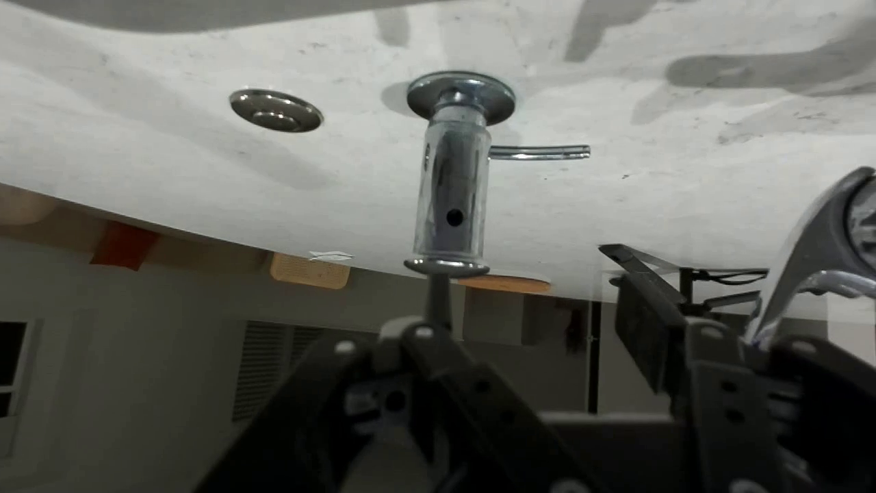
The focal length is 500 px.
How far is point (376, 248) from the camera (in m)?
0.74
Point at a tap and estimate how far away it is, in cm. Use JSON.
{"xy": [818, 239], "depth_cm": 16.5}
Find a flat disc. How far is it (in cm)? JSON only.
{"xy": [275, 109], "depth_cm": 25.8}
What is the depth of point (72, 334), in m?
4.42
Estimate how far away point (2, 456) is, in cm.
408.7
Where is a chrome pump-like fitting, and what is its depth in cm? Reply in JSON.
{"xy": [452, 185], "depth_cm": 21.1}
